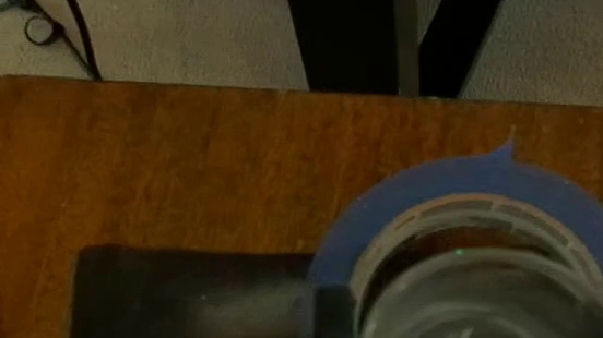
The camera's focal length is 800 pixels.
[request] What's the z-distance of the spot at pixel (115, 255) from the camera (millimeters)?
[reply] 285 millimeters
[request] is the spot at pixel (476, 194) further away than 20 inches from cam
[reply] no
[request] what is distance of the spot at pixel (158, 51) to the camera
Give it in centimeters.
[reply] 134.4 centimeters
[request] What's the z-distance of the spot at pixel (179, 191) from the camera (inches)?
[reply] 12.9 inches
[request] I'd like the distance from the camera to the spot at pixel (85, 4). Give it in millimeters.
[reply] 1424 millimeters
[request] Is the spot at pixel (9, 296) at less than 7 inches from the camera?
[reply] no
